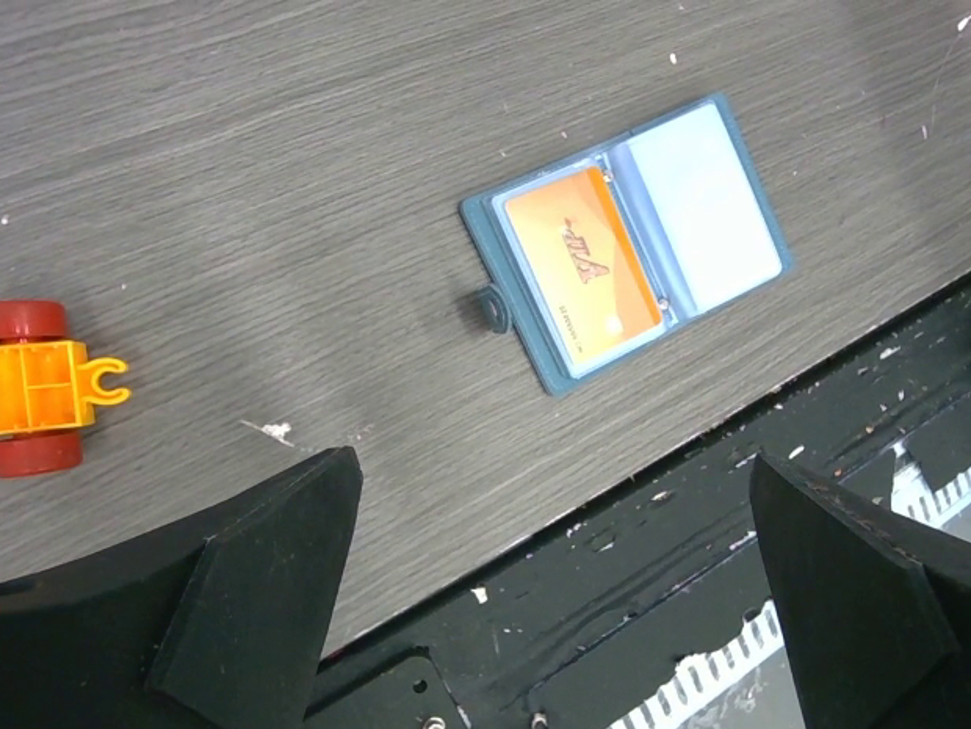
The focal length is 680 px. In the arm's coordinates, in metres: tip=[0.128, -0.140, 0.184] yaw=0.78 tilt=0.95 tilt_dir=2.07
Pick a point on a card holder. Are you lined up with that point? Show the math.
Card holder: at (627, 235)
Going straight down, the gripper lands at: (418, 426)
Gap right in the picture: about 0.101 m
Gap up in the picture: about 0.095 m
Picture right, in the arm's axes = (cos(yaw), sin(yaw)) = (cos(0.78), sin(0.78)) = (0.711, 0.703)
Picture up, in the arm's axes = (-sin(yaw), cos(yaw)) = (-0.703, 0.711)
Move = gap right * picture right + gap up * picture up = 0.101 * (0.711, 0.703) + 0.095 * (-0.703, 0.711) = (0.005, 0.139) m
Target = tip + move = (0.128, -0.140) + (0.005, 0.139) = (0.133, -0.001) m
Length of the move = sqrt(0.005^2 + 0.139^2) = 0.139 m
Lined up (within 0.02 m)? 0.139 >= 0.02, so no
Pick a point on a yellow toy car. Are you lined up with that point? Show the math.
Yellow toy car: at (10, 388)
Going straight down, the gripper lands at: (418, 426)
Gap right in the picture: about -0.149 m
Gap up in the picture: about 0.016 m
Picture right, in the arm's axes = (cos(yaw), sin(yaw)) = (cos(0.78), sin(0.78)) = (0.711, 0.703)
Picture up, in the arm's axes = (-sin(yaw), cos(yaw)) = (-0.703, 0.711)
Move = gap right * picture right + gap up * picture up = -0.149 * (0.711, 0.703) + 0.016 * (-0.703, 0.711) = (-0.117, -0.093) m
Target = tip + move = (0.128, -0.140) + (-0.117, -0.093) = (0.011, -0.233) m
Length of the move = sqrt((-0.117)^2 + (-0.093)^2) = 0.149 m
Lined up (within 0.02 m)? 0.149 >= 0.02, so no
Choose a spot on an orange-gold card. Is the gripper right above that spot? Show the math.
Orange-gold card: at (563, 215)
Going straight down, the gripper lands at: (418, 426)
Gap right in the picture: about 0.066 m
Gap up in the picture: about 0.102 m
Picture right, in the arm's axes = (cos(yaw), sin(yaw)) = (cos(0.78), sin(0.78)) = (0.711, 0.703)
Picture up, in the arm's axes = (-sin(yaw), cos(yaw)) = (-0.703, 0.711)
Move = gap right * picture right + gap up * picture up = 0.066 * (0.711, 0.703) + 0.102 * (-0.703, 0.711) = (-0.025, 0.119) m
Target = tip + move = (0.128, -0.140) + (-0.025, 0.119) = (0.103, -0.021) m
Length of the move = sqrt((-0.025)^2 + 0.119^2) = 0.122 m
Lined up (within 0.02 m)? 0.122 >= 0.02, so no
